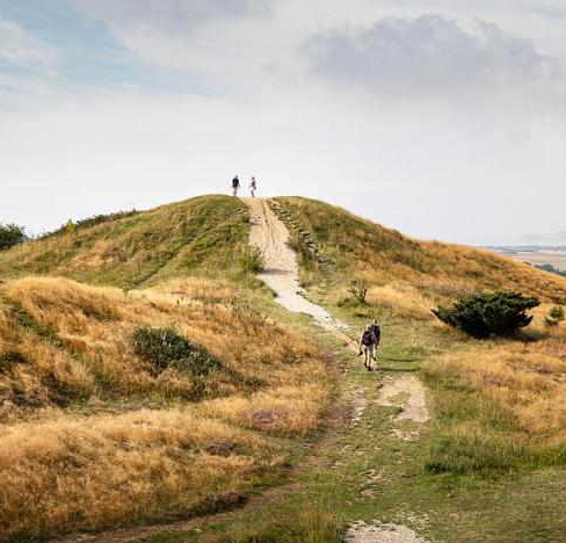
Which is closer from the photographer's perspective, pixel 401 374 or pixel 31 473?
pixel 31 473

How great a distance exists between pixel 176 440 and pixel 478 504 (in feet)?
24.2

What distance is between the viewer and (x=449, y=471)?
1347 centimetres

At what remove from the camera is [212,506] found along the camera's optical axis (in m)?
11.7

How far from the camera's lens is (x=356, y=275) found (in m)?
42.4

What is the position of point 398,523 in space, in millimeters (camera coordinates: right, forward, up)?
(2178, 10578, -4751)

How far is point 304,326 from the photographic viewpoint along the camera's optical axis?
29418 mm

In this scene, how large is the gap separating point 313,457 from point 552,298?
4689 centimetres

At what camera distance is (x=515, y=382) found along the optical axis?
20889mm

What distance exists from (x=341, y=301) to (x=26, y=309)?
18375 mm

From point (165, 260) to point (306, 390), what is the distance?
27.4 metres

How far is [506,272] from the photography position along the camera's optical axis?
199ft

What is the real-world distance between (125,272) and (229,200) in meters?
19.3

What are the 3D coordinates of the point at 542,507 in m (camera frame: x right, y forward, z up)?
(5.08, 10.93, -4.62)

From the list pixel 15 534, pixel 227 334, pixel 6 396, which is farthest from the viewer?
pixel 227 334

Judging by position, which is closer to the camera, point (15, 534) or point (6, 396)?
point (15, 534)

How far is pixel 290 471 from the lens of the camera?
1394cm

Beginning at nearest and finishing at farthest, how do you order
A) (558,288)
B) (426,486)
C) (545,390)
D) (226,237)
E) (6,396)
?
1. (426,486)
2. (6,396)
3. (545,390)
4. (226,237)
5. (558,288)

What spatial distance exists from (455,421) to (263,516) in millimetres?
8363

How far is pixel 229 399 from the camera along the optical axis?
18.7 meters

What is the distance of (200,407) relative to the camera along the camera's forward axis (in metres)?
17.8

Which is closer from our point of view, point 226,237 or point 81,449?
point 81,449

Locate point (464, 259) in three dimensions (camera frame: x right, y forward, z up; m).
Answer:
(20.02, 60.68, 1.35)
